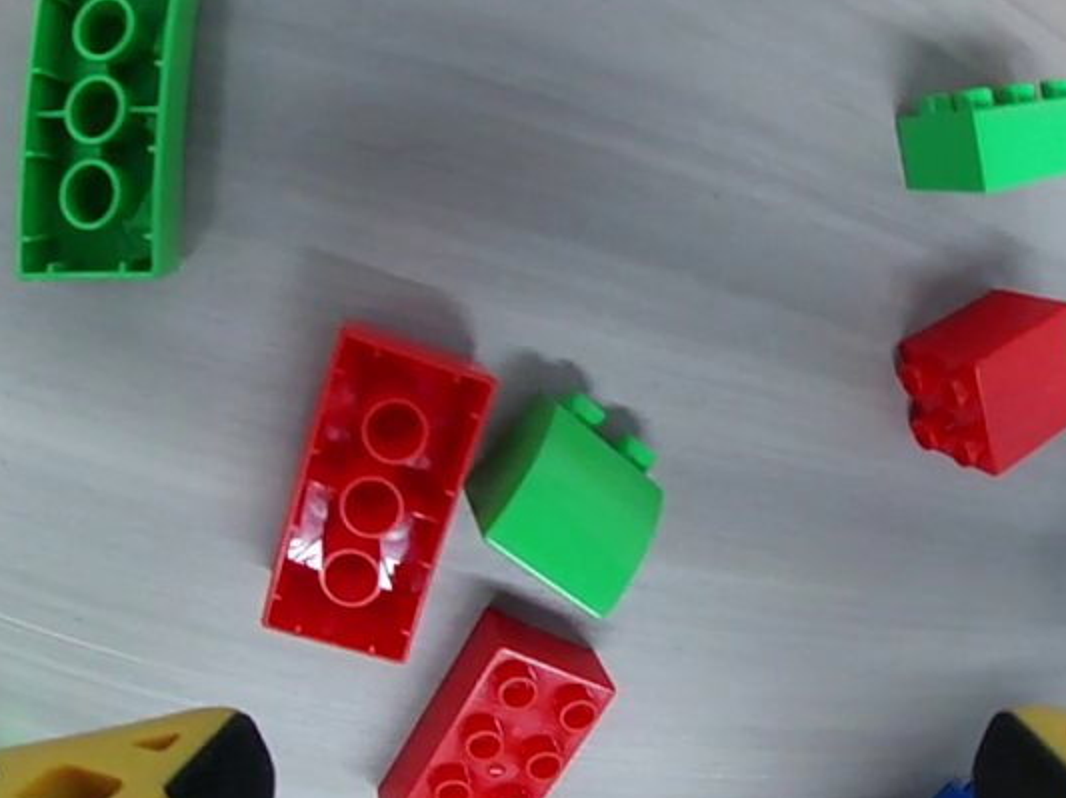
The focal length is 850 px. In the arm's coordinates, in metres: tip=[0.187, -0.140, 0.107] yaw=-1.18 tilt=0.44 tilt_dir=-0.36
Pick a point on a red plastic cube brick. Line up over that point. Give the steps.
Red plastic cube brick: pixel (991, 379)
Where the gripper would land: (462, 521)
Error right in the image ≈ 0.120 m
Error up in the image ≈ 0.033 m
Image right, in the arm's axes = (cos(yaw), sin(yaw)) = (cos(-1.18), sin(-1.18)) = (0.381, -0.925)
Image up, in the arm's axes = (-sin(yaw), cos(yaw)) = (0.925, 0.381)
Move = error right · image right + error up · image up = 0.120 · (0.381, -0.925) + 0.033 · (0.925, 0.381) = (0.076, -0.098) m
Target = tip + move = (0.187, -0.140) + (0.076, -0.098) = (0.263, -0.238) m
Distance to move = √(0.076² + (-0.098)²) = 0.124 m
Lined up before the move (within 0.02 m)? 0.124 ≥ 0.02, so no
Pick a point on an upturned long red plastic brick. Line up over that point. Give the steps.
Upturned long red plastic brick: pixel (377, 491)
Where the gripper would land: (462, 521)
Error right in the image ≈ -0.019 m
Error up in the image ≈ 0.013 m
Image right, in the arm's axes = (cos(yaw), sin(yaw)) = (cos(-1.18), sin(-1.18)) = (0.381, -0.925)
Image up, in the arm's axes = (-sin(yaw), cos(yaw)) = (0.925, 0.381)
Move = error right · image right + error up · image up = -0.019 · (0.381, -0.925) + 0.013 · (0.925, 0.381) = (0.005, 0.023) m
Target = tip + move = (0.187, -0.140) + (0.005, 0.023) = (0.192, -0.117) m
Distance to move = √(0.005² + 0.023²) = 0.024 m
Lined up before the move (within 0.02 m)? 0.024 ≥ 0.02, so no
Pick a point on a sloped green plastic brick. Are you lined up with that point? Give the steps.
Sloped green plastic brick: pixel (567, 503)
Where the gripper would land: (462, 521)
Error right in the image ≈ 0.017 m
Error up in the image ≈ 0.012 m
Image right, in the arm's axes = (cos(yaw), sin(yaw)) = (cos(-1.18), sin(-1.18)) = (0.381, -0.925)
Image up, in the arm's axes = (-sin(yaw), cos(yaw)) = (0.925, 0.381)
Move = error right · image right + error up · image up = 0.017 · (0.381, -0.925) + 0.012 · (0.925, 0.381) = (0.018, -0.011) m
Target = tip + move = (0.187, -0.140) + (0.018, -0.011) = (0.205, -0.151) m
Distance to move = √(0.018² + (-0.011)²) = 0.021 m
Lined up (within 0.02 m)? 0.021 ≥ 0.02, so no
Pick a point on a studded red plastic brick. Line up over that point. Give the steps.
Studded red plastic brick: pixel (497, 737)
Where the gripper would land: (462, 521)
Error right in the image ≈ 0.002 m
Error up in the image ≈ -0.045 m
Image right, in the arm's axes = (cos(yaw), sin(yaw)) = (cos(-1.18), sin(-1.18)) = (0.381, -0.925)
Image up, in the arm's axes = (-sin(yaw), cos(yaw)) = (0.925, 0.381)
Move = error right · image right + error up · image up = 0.002 · (0.381, -0.925) + (-0.045) · (0.925, 0.381) = (-0.041, -0.019) m
Target = tip + move = (0.187, -0.140) + (-0.041, -0.019) = (0.146, -0.159) m
Distance to move = √((-0.041)² + (-0.019)²) = 0.045 m
Lined up before the move (within 0.02 m)? 0.045 ≥ 0.02, so no
